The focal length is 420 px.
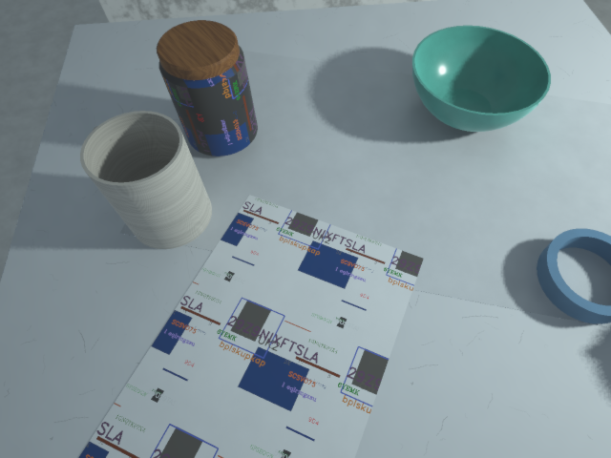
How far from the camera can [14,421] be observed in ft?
1.232

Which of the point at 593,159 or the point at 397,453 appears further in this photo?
the point at 593,159

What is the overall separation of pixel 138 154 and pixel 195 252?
117 millimetres

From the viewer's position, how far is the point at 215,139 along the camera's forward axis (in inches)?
19.28

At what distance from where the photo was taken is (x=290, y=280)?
0.431 meters

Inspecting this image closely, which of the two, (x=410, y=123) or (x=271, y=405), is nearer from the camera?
(x=271, y=405)

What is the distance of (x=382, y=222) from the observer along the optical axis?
0.462 meters

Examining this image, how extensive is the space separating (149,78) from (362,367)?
1.595 feet

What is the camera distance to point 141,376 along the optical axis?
0.389m

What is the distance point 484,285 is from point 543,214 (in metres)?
0.123

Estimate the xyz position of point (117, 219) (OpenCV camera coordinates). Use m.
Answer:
(-0.208, -0.010, 0.479)

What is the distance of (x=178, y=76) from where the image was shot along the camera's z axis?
1.390 feet

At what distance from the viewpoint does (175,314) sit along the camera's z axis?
1.371 ft

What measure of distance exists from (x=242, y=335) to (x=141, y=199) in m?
0.154

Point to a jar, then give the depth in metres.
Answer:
[208, 86], 0.427 metres

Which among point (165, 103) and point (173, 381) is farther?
point (165, 103)

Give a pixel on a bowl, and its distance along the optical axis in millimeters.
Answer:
[478,77], 563 millimeters

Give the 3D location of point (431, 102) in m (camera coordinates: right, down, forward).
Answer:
(0.149, -0.149, 0.483)

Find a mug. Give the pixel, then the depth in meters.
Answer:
(158,197), 0.385 meters

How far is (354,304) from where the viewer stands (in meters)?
0.413
